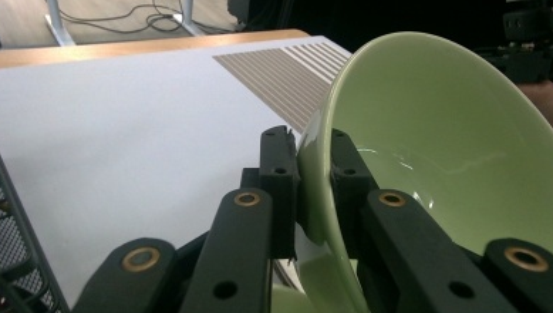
Query: How much farther from the viewer is point (x=37, y=19) than point (x=53, y=50)? Roughly is fine. Reply in plain English.
Result: The extra depth of point (x=37, y=19) over point (x=53, y=50) is 126 centimeters.
Query: How much farther from the viewer is point (x=265, y=12) than point (x=326, y=81)? Roughly is fine. Reply in plain English.
Result: The extra depth of point (x=265, y=12) over point (x=326, y=81) is 135 centimeters.
Query: How much farther from the viewer is point (x=71, y=23) than point (x=297, y=88)? Roughly is fine. Reply in plain English.
Result: The extra depth of point (x=71, y=23) over point (x=297, y=88) is 129 centimeters.
